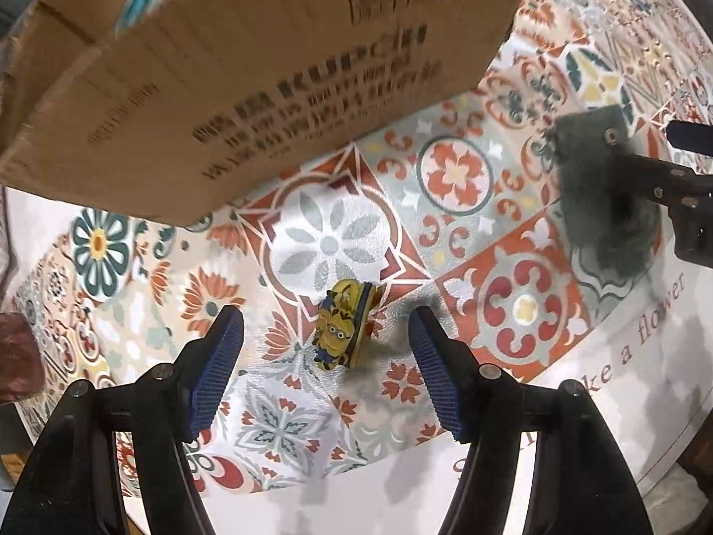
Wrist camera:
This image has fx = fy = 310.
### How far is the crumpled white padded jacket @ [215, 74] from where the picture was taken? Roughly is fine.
I can't find the crumpled white padded jacket in this picture.

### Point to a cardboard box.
[249, 41]

